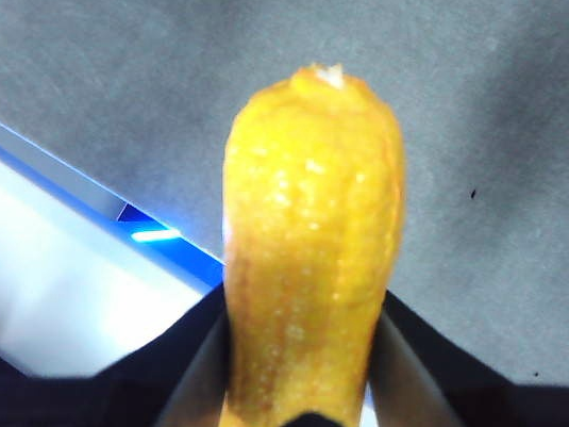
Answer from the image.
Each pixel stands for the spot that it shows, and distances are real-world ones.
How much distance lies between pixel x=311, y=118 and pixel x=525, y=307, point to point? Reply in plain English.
It's about 11.1 in.

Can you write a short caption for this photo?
A shiny yellow ear of corn between dark gripper fingers, with a grey surface and a blue-edged white object behind it.

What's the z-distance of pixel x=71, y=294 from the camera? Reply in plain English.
Somewhere near 14.6 in.

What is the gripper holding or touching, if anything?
It appears to be holding a yellow ear of corn between its dark fingers.

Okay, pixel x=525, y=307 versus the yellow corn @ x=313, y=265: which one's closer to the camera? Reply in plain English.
The yellow corn @ x=313, y=265 is closer.

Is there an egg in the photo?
No, there is no egg in the photo.

